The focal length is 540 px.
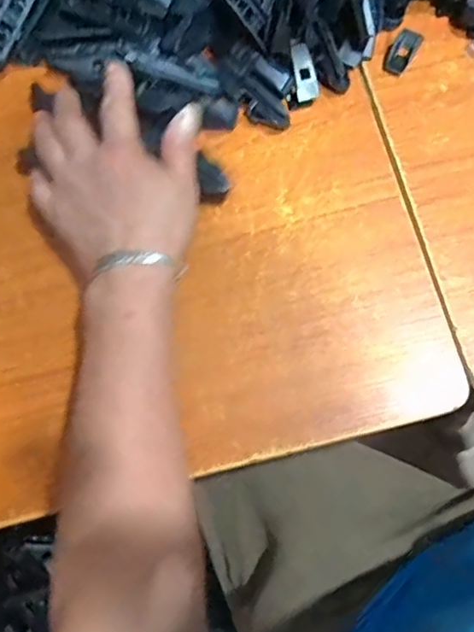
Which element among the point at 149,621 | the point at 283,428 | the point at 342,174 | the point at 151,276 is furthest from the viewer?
the point at 342,174

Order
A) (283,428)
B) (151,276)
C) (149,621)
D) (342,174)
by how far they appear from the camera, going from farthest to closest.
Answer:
1. (342,174)
2. (283,428)
3. (151,276)
4. (149,621)

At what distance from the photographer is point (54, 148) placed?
0.38 m

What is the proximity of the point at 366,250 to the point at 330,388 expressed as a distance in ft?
0.34

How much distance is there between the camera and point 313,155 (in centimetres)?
41.3

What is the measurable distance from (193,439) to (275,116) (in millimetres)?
245

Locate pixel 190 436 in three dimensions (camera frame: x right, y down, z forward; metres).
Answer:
(-0.031, 0.081, 0.364)

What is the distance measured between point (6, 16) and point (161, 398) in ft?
1.08

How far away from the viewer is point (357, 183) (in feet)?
1.33

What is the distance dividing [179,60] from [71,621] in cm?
37.6

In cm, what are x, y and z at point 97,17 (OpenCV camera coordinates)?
(-10.7, -22.9, 41.9)

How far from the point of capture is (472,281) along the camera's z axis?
0.38 metres

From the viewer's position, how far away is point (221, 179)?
393 millimetres

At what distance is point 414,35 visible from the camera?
1.415 ft

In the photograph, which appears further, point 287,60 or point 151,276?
point 287,60

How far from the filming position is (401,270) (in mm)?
386

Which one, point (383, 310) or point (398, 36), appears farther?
point (398, 36)

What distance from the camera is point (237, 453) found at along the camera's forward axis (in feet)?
1.18

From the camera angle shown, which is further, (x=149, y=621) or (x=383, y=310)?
(x=383, y=310)

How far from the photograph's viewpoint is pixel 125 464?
0.29m

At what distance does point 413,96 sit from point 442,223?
10.8 centimetres

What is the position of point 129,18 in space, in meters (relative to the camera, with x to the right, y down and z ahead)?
(-0.081, -0.223, 0.409)

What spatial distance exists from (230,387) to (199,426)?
0.03m
